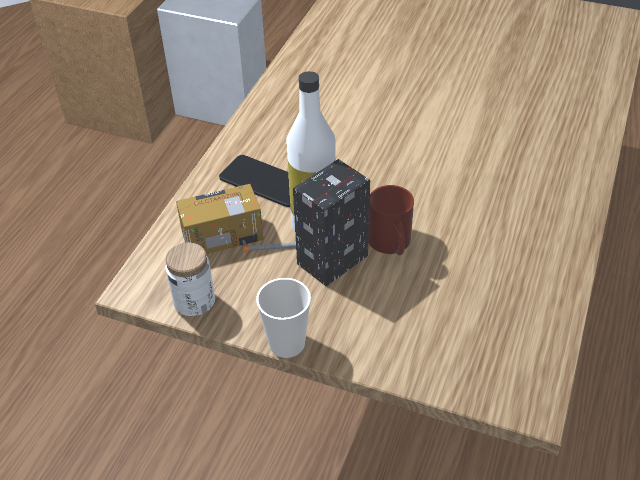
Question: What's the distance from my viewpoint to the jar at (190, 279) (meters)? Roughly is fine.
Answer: ~1.2 metres

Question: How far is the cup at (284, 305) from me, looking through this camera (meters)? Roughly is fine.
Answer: ~1.2 metres

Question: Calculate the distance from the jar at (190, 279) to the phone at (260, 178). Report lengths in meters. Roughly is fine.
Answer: ~0.3 metres

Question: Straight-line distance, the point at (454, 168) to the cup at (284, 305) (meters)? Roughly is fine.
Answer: ~0.5 metres

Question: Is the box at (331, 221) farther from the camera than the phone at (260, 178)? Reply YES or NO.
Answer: NO

